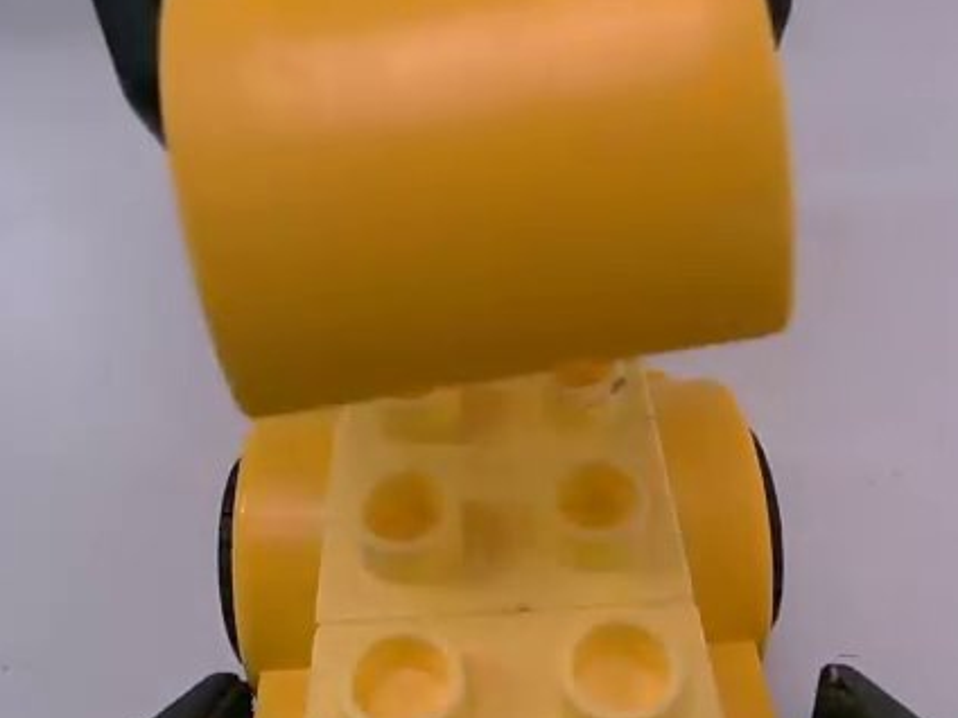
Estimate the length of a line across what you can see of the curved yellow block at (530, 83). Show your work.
Physical size ≈ 3.3 cm
Opposite edges: (167, 142), (771, 44)
Size in the image = √((771 − 167)² + (142 − 44)²) = 612 px
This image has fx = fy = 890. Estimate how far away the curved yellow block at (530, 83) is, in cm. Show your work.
Depth = focal length × physical size ÷ size in the image = 890 × 3.3 ÷ 612 = 4.8 cm
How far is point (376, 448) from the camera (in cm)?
8.5
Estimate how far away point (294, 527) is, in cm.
8.9
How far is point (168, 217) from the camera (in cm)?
18.1
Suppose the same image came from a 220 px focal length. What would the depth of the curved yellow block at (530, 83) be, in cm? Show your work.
Depth = focal length × physical size ÷ size in the image = 220 × 3.3 ÷ 612 = 1.2 cm
